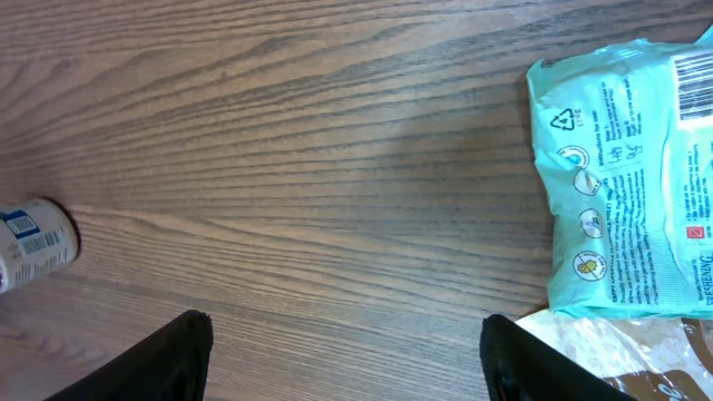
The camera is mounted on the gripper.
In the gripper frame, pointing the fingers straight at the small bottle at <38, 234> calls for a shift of 25.9 cm left and 7.7 cm down.
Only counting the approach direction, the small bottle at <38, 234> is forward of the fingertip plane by 18.0 cm.
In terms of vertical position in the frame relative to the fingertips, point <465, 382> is further down.
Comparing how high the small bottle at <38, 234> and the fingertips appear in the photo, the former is higher.
